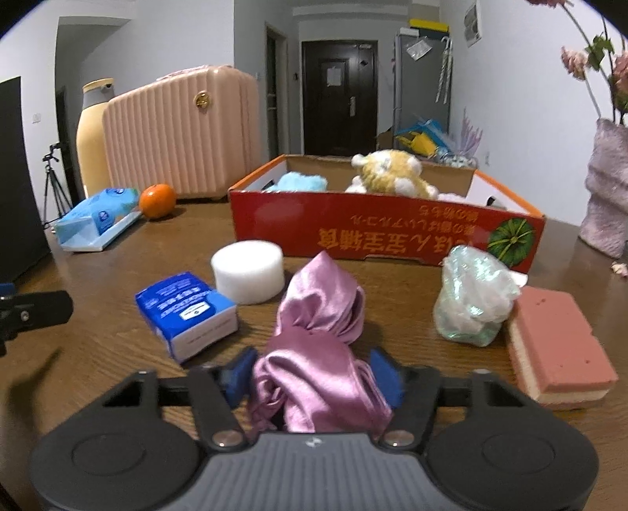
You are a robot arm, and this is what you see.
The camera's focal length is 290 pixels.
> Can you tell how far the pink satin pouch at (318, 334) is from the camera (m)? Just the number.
0.125
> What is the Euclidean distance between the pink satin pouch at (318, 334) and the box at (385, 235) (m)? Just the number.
0.171
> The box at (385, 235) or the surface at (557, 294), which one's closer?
surface at (557, 294)
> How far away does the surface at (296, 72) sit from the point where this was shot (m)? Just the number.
3.639
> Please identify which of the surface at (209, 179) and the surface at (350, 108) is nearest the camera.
surface at (209, 179)
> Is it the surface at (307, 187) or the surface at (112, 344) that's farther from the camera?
surface at (307, 187)
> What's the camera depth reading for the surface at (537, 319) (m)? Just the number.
0.158
